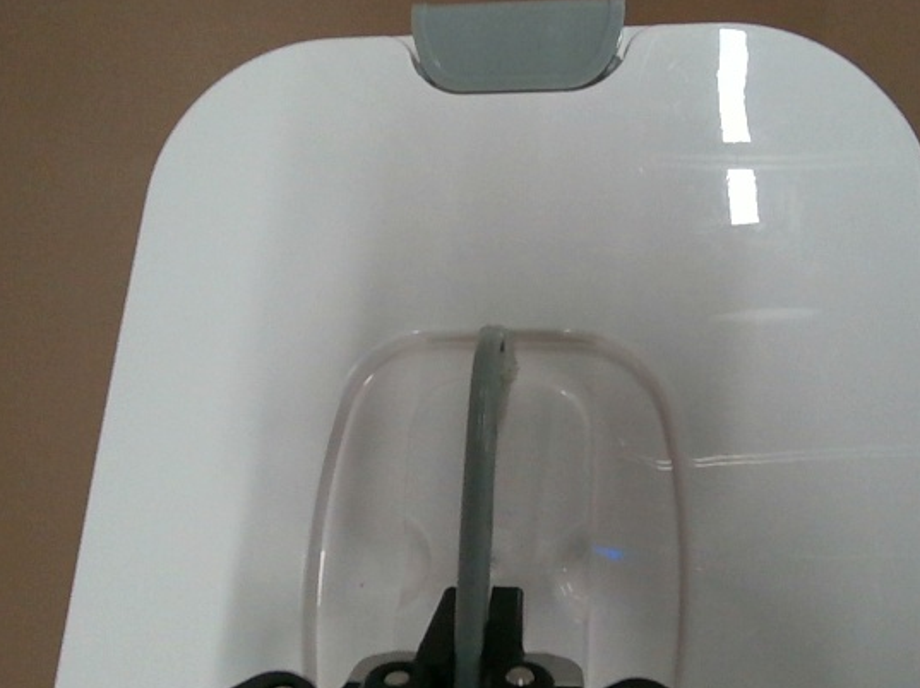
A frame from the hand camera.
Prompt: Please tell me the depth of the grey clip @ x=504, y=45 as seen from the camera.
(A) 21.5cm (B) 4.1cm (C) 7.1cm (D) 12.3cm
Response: (A)

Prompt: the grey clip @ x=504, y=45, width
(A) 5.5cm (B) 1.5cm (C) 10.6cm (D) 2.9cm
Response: (D)

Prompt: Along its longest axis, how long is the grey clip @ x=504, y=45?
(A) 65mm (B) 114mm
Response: (A)

